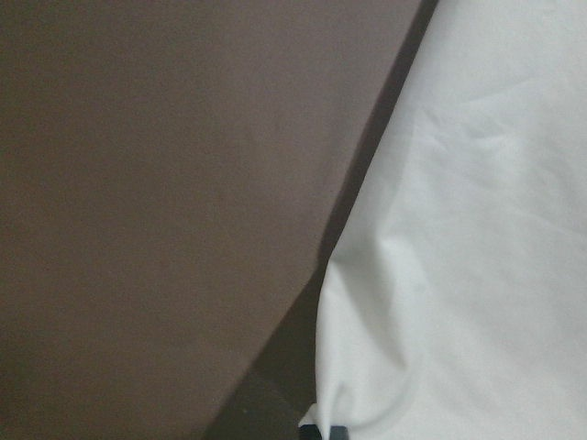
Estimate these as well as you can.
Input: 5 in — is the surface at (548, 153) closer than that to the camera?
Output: nope
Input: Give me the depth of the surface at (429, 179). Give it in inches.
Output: Roughly 7.6 in.
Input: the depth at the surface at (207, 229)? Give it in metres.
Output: It's 0.188 m away.
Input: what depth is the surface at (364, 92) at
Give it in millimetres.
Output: Roughly 193 mm.
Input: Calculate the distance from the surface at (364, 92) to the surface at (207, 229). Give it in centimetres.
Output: Straight line: 9.4 cm.
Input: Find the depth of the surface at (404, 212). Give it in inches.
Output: The surface at (404, 212) sits about 7.5 in away.
